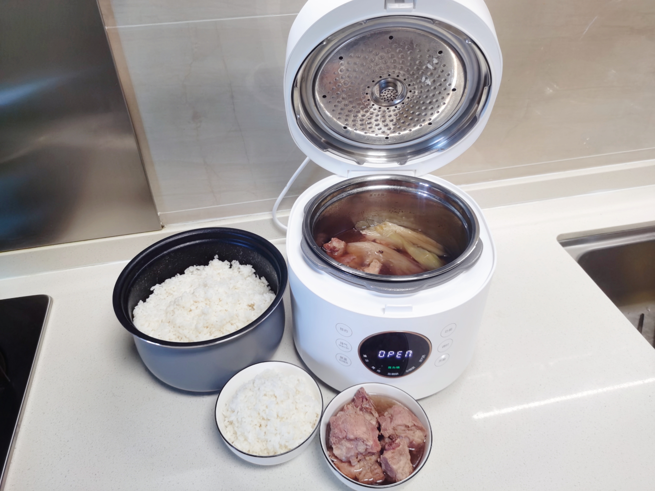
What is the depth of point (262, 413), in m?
0.59
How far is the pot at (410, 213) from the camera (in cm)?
68.8
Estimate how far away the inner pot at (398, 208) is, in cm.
68.8
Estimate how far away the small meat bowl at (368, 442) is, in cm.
59.1
